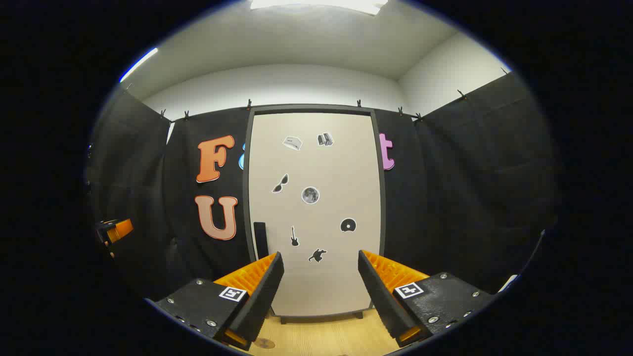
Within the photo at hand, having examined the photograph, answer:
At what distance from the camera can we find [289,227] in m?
0.39

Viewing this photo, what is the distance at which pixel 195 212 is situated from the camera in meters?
0.80

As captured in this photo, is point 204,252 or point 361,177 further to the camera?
point 204,252

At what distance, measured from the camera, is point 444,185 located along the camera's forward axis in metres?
0.89

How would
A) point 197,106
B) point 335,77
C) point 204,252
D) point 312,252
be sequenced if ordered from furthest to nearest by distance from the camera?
point 335,77, point 197,106, point 204,252, point 312,252

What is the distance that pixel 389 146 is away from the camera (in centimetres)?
107.1

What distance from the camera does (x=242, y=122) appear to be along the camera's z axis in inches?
37.45

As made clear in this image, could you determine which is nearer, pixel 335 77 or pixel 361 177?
pixel 361 177

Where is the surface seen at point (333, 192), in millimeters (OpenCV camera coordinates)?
(42, 33, 411)

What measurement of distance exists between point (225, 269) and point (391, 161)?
1445mm

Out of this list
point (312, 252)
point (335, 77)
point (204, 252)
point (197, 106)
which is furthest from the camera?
point (335, 77)

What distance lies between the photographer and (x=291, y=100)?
1358mm

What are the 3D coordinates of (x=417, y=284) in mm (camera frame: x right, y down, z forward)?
(62, 72, 62)

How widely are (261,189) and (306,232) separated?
6.87 inches

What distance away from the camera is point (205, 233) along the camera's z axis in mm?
780

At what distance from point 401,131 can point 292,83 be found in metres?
1.24

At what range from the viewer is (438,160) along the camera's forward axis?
968mm

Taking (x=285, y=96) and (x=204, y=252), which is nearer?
(x=204, y=252)

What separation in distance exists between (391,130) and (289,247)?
1194mm

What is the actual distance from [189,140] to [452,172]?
6.436ft

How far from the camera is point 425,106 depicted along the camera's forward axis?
4.517ft

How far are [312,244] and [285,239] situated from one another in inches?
2.94

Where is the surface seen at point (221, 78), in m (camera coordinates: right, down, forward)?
(-1.128, -1.371, 1.192)
